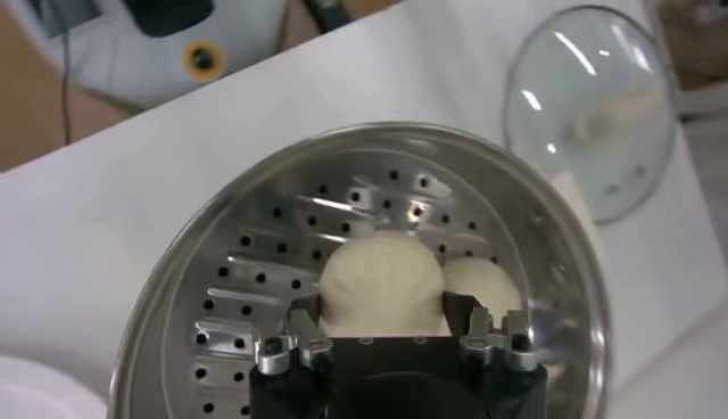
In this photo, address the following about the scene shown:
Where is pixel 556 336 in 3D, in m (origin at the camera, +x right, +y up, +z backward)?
(0.145, -0.092, -0.285)

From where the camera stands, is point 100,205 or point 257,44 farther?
point 257,44

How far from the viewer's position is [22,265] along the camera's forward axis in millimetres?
340

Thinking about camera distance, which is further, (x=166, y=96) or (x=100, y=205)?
(x=166, y=96)

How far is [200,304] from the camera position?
24.4 cm

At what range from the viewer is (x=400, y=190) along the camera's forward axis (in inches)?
11.14

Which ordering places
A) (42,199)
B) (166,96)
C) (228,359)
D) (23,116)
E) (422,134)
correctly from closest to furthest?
(422,134)
(228,359)
(42,199)
(166,96)
(23,116)

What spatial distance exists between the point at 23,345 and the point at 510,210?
0.447 meters

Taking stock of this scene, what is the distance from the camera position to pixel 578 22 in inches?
19.92

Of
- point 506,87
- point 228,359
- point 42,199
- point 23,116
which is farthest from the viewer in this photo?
point 23,116

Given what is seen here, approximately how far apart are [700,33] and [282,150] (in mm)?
1773

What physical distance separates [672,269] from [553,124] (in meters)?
0.301

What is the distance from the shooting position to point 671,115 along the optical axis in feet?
1.764

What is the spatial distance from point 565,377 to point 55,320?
0.446m

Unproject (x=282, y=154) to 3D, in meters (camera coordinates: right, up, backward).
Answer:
(-0.042, 0.031, -0.189)

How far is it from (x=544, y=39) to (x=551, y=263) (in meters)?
0.362

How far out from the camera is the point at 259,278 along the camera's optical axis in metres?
0.257

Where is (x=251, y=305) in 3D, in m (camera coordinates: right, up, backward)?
(-0.078, -0.061, -0.255)

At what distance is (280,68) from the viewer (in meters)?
0.410

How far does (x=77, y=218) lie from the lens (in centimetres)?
35.1

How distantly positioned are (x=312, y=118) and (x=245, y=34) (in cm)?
58.3

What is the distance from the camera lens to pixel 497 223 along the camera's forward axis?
0.991 ft

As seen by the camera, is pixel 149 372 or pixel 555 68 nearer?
pixel 149 372
